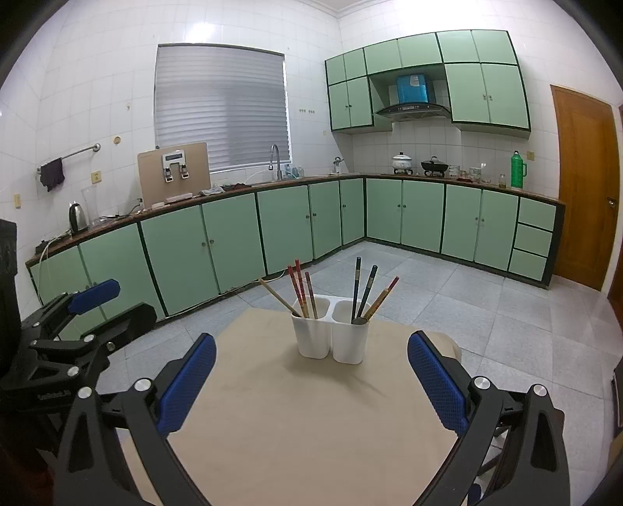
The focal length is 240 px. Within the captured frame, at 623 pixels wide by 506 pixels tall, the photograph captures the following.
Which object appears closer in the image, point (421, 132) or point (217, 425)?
point (217, 425)

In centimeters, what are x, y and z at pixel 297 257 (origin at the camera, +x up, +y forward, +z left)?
(6.9, 208.1, 12.2)

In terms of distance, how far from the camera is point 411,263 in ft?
6.807

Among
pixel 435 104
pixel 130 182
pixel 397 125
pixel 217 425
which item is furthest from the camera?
pixel 397 125

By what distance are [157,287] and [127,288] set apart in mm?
213

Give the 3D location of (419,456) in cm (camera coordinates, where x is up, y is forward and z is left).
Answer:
(-28.9, 24.7, -16.4)

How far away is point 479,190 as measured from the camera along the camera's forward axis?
5.299ft

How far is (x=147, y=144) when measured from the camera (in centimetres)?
140.1

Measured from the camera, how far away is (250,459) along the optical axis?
26.9 centimetres

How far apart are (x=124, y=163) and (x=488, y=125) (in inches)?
119.57

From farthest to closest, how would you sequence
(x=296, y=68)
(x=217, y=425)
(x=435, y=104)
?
(x=296, y=68), (x=435, y=104), (x=217, y=425)

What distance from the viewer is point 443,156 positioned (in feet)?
7.129

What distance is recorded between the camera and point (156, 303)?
52.84 inches

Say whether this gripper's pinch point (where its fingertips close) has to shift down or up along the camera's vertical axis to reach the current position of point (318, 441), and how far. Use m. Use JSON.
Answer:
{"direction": "down", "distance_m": 0.240}

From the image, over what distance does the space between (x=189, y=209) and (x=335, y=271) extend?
127.5cm

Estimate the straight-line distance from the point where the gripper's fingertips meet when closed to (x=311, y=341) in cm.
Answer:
34.6

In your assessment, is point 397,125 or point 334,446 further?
point 397,125

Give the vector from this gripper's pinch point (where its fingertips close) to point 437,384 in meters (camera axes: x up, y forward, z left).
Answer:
(-0.014, -0.047, -0.053)

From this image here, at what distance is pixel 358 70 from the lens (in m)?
2.035

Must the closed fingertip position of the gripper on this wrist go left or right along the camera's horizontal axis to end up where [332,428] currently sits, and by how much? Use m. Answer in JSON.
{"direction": "right", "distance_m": 0.032}

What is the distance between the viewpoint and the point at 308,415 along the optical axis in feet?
1.153

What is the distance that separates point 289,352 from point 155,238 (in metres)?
1.247

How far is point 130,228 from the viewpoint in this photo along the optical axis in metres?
1.123

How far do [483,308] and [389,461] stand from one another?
1506mm

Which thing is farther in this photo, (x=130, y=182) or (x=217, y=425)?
(x=130, y=182)

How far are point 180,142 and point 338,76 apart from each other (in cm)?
203.6

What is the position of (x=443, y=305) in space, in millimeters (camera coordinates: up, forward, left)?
(-272, 1428, -887)
